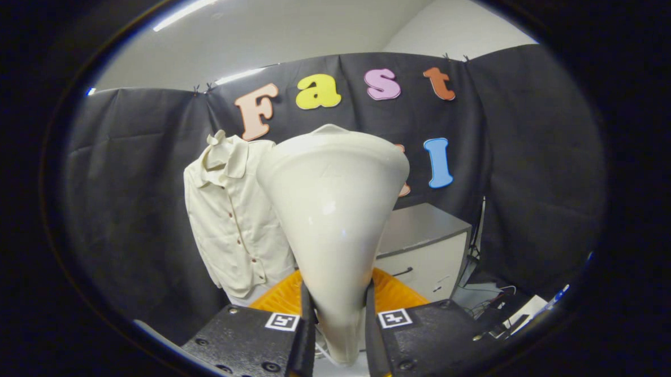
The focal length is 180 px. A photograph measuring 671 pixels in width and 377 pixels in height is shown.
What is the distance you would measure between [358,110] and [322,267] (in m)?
0.90

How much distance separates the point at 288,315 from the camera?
62mm

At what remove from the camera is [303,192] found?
0.327 ft

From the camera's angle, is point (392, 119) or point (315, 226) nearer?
point (315, 226)

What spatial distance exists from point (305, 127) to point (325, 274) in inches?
34.33

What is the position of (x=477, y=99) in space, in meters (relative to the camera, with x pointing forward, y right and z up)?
(0.741, 0.900, 0.659)

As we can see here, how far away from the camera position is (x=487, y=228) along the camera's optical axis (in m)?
0.83

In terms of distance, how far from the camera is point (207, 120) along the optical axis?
80.8 cm

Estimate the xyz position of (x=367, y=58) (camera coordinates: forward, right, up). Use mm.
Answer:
(782, 179, 868)

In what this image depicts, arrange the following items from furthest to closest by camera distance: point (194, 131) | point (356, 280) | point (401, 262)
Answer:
point (194, 131), point (401, 262), point (356, 280)

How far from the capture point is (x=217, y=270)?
0.51 metres

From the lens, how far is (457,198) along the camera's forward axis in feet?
2.88

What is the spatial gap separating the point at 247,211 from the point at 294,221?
0.47 m

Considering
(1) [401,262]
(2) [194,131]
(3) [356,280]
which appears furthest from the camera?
(2) [194,131]

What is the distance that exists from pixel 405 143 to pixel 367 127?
21.2 cm

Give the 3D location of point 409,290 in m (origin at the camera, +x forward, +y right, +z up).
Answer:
(0.085, 0.044, -0.071)

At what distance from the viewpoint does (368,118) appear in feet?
2.75

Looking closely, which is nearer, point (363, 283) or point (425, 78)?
point (363, 283)

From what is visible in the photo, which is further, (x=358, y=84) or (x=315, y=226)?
(x=358, y=84)

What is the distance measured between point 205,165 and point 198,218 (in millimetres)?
209

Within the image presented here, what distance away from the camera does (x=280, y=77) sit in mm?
804

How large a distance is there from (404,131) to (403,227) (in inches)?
22.04

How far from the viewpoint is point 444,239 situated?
0.46 metres
